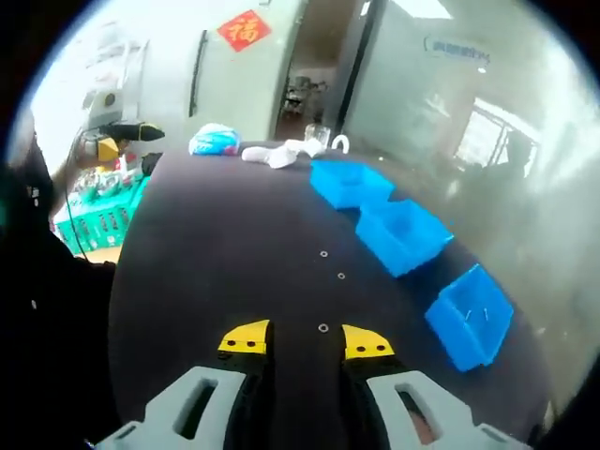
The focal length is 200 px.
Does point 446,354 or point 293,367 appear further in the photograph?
point 446,354

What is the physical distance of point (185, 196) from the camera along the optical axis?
0.300 m

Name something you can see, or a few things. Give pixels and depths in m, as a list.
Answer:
- dark desk (216, 244): 0.240 m

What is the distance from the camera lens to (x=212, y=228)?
0.850ft

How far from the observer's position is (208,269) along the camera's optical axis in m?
0.208

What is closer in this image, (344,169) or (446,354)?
(446,354)

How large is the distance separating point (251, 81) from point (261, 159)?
4.243 ft

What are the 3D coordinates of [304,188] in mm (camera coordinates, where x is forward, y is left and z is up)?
(407, 14, 88)

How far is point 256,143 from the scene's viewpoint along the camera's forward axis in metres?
0.593

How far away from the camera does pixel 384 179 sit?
0.427 metres

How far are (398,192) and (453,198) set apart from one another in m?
0.166

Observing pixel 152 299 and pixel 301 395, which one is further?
pixel 152 299

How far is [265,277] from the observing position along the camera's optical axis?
0.725 feet

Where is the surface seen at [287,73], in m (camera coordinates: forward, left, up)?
(1.226, 0.192, 1.276)

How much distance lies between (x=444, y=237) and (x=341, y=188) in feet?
0.704

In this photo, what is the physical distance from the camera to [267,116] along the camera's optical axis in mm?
1448

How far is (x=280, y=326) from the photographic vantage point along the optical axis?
17.9 centimetres

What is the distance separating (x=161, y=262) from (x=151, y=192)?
19.2 cm
